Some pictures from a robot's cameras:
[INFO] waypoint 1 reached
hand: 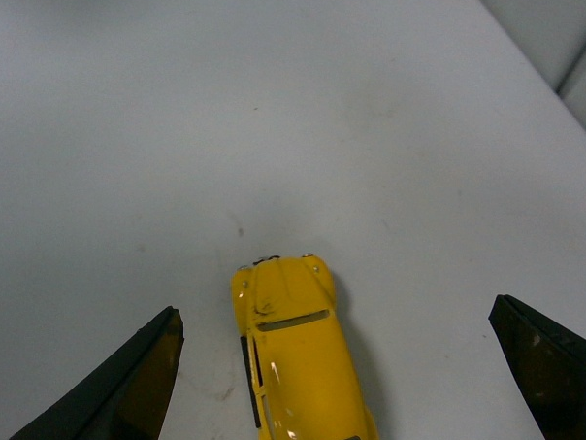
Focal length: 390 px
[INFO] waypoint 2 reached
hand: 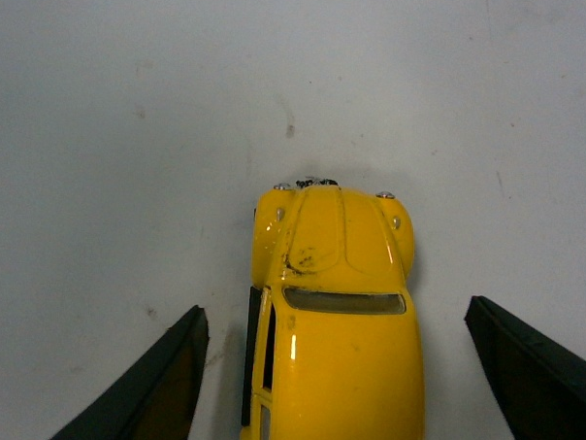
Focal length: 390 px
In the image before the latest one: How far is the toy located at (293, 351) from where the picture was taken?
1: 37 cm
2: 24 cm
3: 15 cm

3

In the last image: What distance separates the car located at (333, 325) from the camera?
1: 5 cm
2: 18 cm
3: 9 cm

3

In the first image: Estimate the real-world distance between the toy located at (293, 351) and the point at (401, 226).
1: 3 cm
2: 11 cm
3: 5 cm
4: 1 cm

2

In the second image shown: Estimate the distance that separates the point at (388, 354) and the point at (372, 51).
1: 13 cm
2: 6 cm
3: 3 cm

1

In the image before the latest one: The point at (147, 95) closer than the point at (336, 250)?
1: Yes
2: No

2

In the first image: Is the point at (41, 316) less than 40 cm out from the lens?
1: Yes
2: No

1

